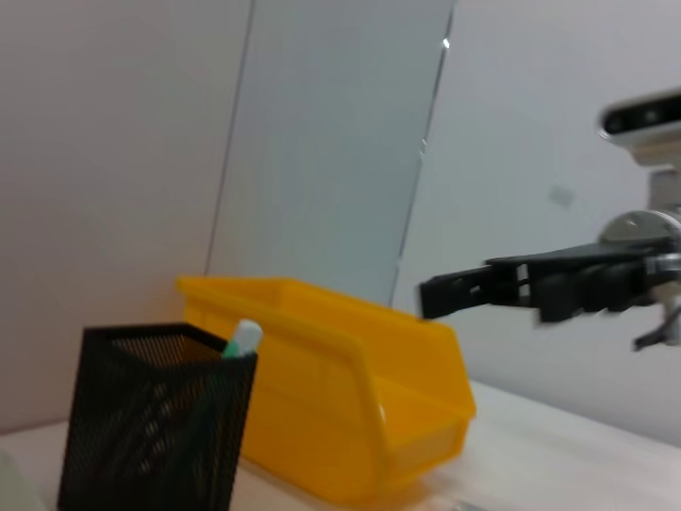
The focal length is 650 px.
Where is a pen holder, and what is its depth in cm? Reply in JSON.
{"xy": [160, 410], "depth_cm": 33.3}
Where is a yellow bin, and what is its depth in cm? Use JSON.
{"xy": [363, 404], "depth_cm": 41.8}
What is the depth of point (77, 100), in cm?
45.3
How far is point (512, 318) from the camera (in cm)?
86.9
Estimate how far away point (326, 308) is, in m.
0.60
